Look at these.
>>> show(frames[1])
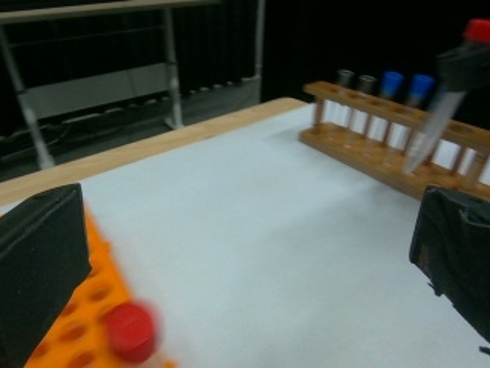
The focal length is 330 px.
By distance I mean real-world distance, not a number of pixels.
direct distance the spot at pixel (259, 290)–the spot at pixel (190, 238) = 8.9 centimetres.
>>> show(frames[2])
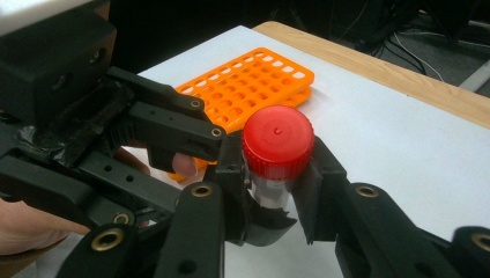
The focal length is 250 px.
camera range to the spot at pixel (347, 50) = 50.8 centimetres.
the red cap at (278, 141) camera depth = 8.1 centimetres.
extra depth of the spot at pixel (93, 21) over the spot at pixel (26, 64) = 2.1 centimetres.
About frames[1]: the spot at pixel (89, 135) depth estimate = 188.0 centimetres.
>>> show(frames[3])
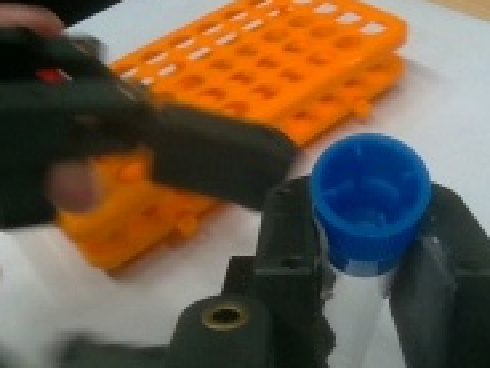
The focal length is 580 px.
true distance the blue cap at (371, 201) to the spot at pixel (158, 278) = 24.7 centimetres.
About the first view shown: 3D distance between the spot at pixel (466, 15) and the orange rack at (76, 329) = 108.0 centimetres.
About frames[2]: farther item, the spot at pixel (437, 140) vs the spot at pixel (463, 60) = The spot at pixel (463, 60).
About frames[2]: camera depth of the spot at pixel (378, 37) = 153.4 centimetres.
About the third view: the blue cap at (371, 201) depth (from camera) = 7.9 centimetres.
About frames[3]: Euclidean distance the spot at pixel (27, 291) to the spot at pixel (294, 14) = 24.2 centimetres.
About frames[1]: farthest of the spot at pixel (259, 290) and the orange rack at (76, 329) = The spot at pixel (259, 290).
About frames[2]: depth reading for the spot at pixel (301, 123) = 8.4 centimetres.
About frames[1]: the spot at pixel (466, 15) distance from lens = 88.2 centimetres.
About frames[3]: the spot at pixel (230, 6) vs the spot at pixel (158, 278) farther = The spot at pixel (230, 6).
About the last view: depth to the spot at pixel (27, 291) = 32.4 centimetres.
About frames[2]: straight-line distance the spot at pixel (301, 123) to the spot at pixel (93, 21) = 9.9 centimetres.
